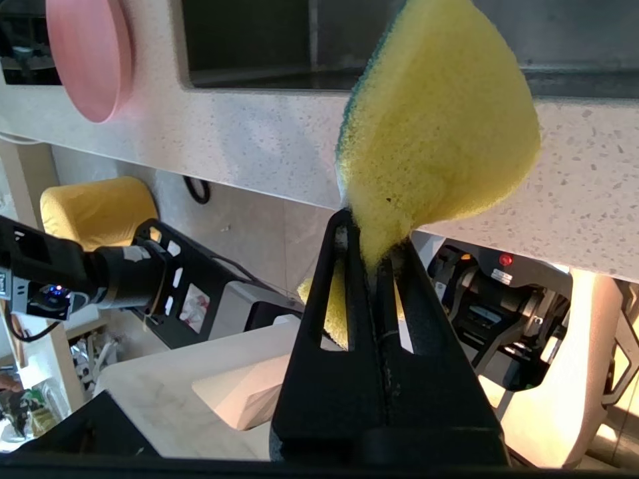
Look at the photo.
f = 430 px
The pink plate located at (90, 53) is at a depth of 58.7 centimeters.
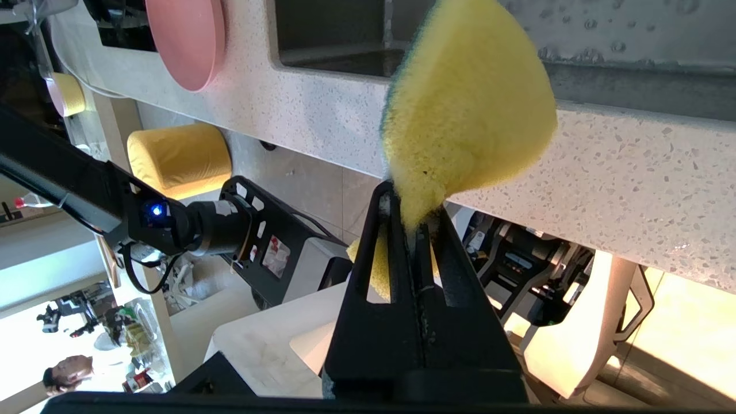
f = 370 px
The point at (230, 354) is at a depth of 28.3 centimeters.
